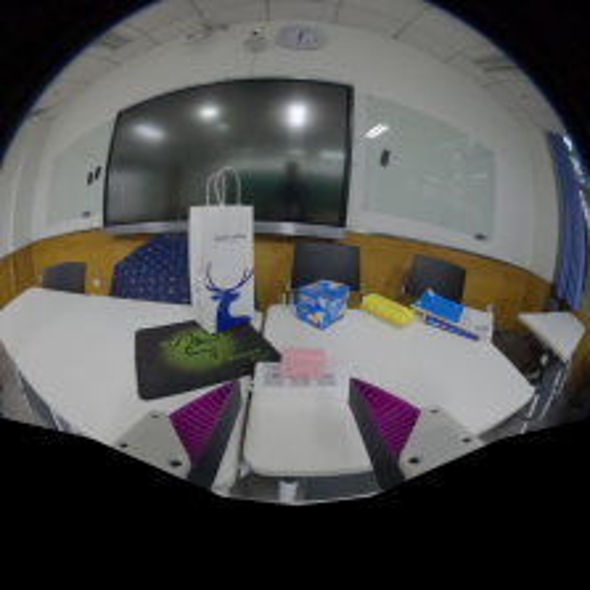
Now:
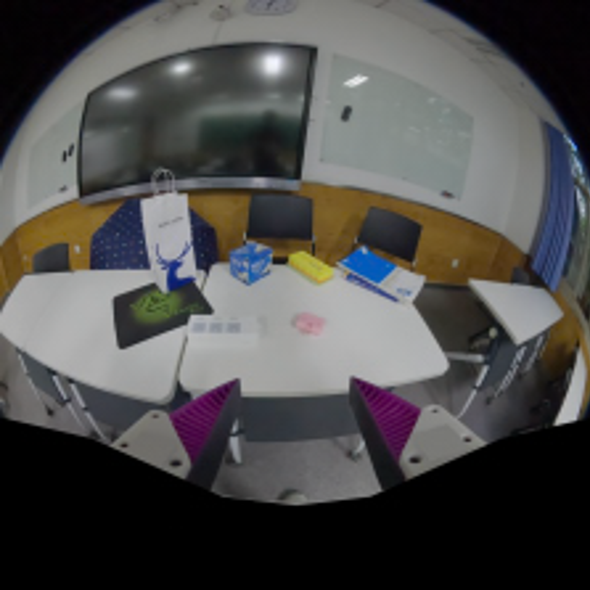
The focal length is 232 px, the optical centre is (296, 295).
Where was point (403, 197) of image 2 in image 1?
[442, 244]
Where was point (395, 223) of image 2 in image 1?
[441, 270]
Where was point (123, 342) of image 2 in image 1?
[147, 392]
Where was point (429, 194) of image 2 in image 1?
[464, 238]
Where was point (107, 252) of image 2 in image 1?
[131, 285]
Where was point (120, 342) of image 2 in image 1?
[143, 391]
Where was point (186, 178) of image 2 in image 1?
hidden
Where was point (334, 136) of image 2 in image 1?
[375, 181]
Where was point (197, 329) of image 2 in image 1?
[269, 381]
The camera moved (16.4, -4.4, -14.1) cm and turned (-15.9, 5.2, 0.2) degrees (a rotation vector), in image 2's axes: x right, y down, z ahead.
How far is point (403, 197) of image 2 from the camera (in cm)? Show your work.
Match in image 1: (442, 244)
Lens distortion: too large to triangulate
Depth ≈ 169.1 cm
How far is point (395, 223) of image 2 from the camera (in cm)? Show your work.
Match in image 1: (441, 270)
Lens distortion: too large to triangulate
Depth ≈ 147.0 cm
